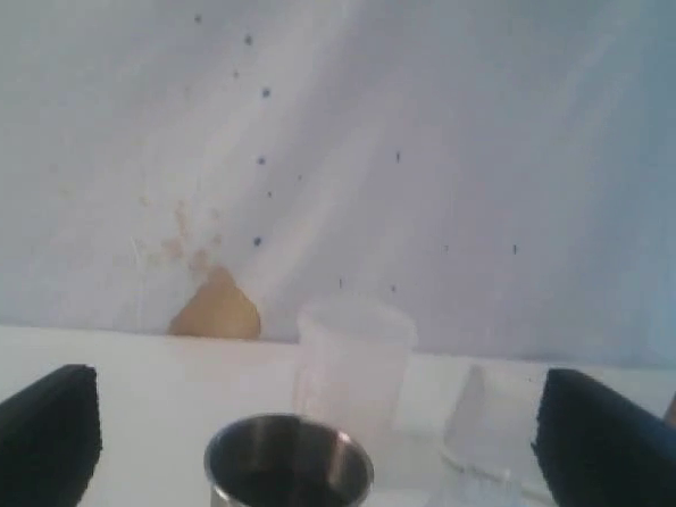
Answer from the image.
Question: Do you know how far the fingertips are from the steel tumbler @ (288,483) (centimeters)? No need to be exact.
Answer: 23 centimeters

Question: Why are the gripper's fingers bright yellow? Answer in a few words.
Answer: They aren't; they're black.

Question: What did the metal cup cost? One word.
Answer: Unknown

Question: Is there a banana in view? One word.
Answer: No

